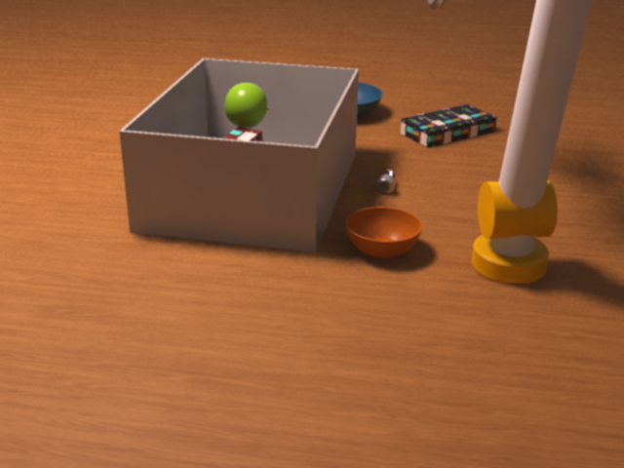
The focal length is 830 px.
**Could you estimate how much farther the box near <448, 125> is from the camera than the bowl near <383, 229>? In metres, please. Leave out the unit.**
0.36

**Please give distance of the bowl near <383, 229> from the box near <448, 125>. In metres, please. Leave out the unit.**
0.45

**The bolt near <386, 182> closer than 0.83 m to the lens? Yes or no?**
No

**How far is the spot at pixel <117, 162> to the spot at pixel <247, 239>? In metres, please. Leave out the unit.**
0.42

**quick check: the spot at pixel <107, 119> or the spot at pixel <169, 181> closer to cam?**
spot at pixel <169, 181>

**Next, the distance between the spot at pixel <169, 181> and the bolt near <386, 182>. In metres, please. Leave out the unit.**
0.39

